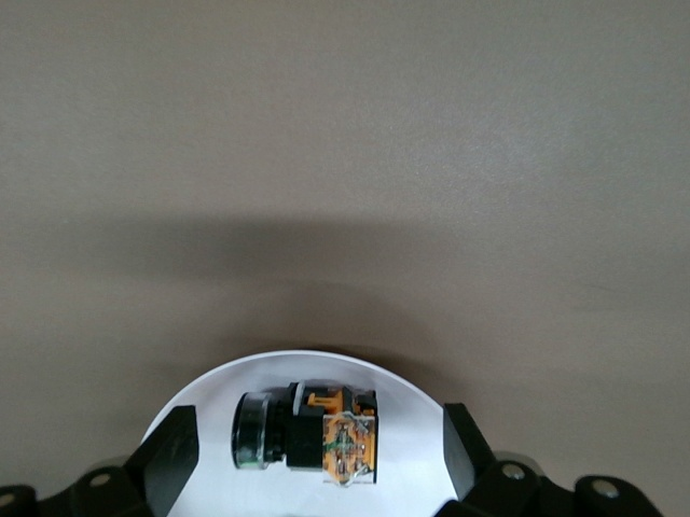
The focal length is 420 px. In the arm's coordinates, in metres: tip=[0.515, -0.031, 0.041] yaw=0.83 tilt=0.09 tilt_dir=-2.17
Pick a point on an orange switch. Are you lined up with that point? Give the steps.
Orange switch: at (306, 433)
Going straight down, the gripper lands at: (332, 371)
Gap right in the picture ~ -0.009 m
Gap up in the picture ~ -0.021 m
Picture right, in the arm's axes = (cos(yaw), sin(yaw)) = (cos(0.83), sin(0.83)) = (0.675, 0.738)
Picture up, in the arm's axes = (-sin(yaw), cos(yaw)) = (-0.738, 0.675)
Move = gap right * picture right + gap up * picture up = -0.009 * (0.675, 0.738) + (-0.021) * (-0.738, 0.675) = (0.009, -0.021) m
Goal = tip + move = (0.515, -0.031) + (0.009, -0.021) = (0.524, -0.052) m
Distance to move = sqrt(0.009**2 + (-0.021)**2) = 0.023 m
Lined up (within 0.02 m)? 0.023 >= 0.02, so no
